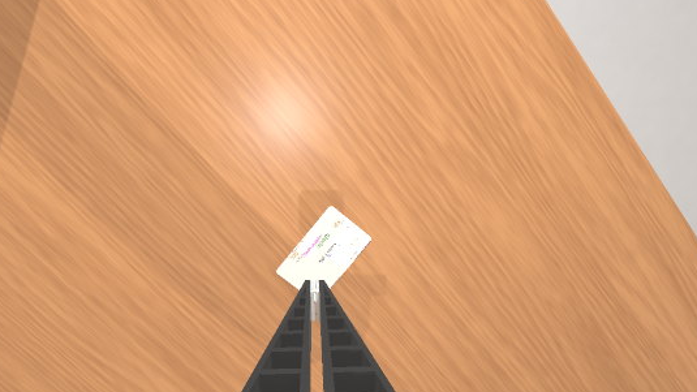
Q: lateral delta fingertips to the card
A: 0.011 m right, more or less.
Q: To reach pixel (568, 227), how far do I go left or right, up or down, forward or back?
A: Travel 0.260 m right, 0.011 m up and 0.130 m forward.
